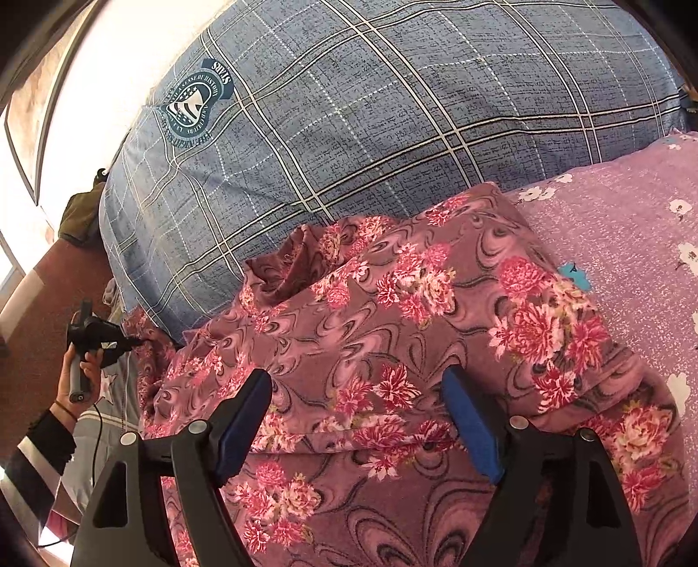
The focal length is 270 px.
From the camera's point of view, which is nearer: pixel x=472, y=108 or pixel x=200, y=192?
pixel x=472, y=108
Please tell me the depth of the blue plaid pillow at x=371, y=109 as seen from the camera. I need it in millimetres.
228
Compute the depth of pixel x=433, y=383 in camera coordinates. I need it in millimetres.
117
